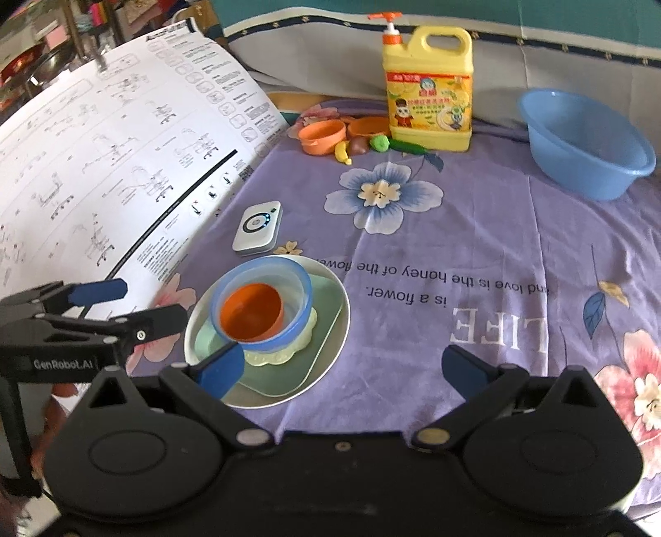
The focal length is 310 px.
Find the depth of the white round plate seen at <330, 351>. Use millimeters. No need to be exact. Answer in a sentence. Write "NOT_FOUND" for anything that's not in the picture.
Looking through the camera, the white round plate seen at <330, 351> is about 271 millimetres away.
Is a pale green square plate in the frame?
yes
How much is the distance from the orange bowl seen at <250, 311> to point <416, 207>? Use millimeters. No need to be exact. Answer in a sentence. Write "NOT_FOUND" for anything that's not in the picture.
The orange bowl seen at <250, 311> and point <416, 207> sit about 261 millimetres from each other.
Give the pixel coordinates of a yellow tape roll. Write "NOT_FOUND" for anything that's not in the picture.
NOT_FOUND
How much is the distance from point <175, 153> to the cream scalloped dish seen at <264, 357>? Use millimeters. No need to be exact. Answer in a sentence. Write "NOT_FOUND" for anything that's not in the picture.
Point <175, 153> and the cream scalloped dish seen at <264, 357> sit about 436 millimetres from each other.
